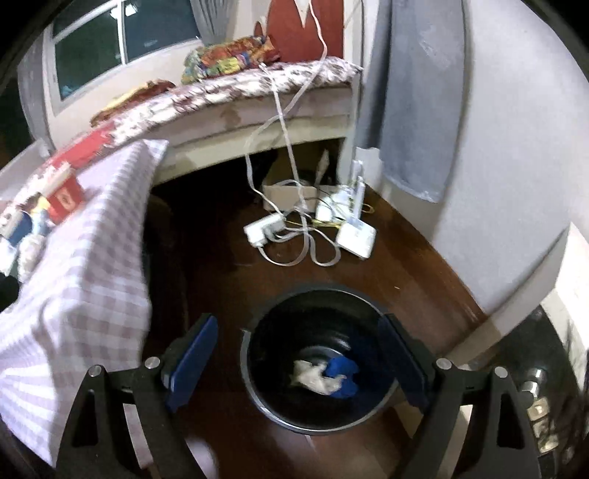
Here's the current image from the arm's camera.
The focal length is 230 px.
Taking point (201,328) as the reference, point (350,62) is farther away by 45.1 centimeters.
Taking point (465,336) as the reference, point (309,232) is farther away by 29.5 centimeters.
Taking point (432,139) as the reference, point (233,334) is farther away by 23.6 centimeters.
